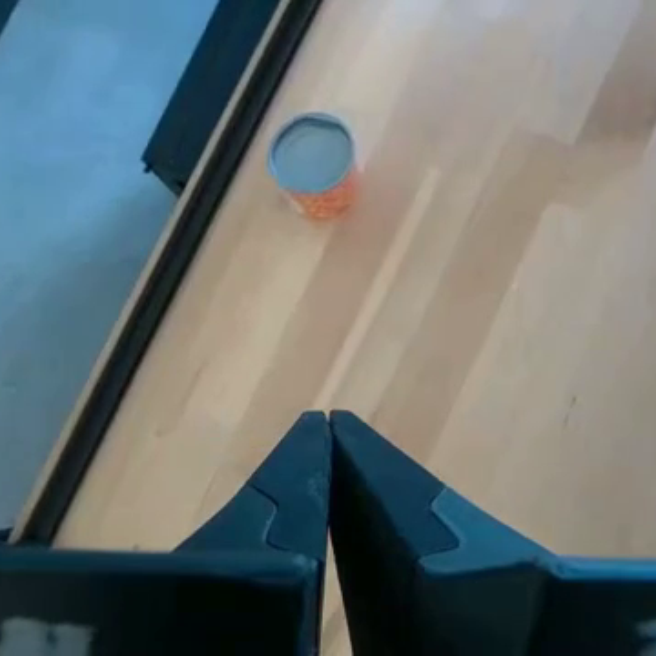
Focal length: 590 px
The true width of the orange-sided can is 0.062m.
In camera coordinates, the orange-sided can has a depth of 0.440m.
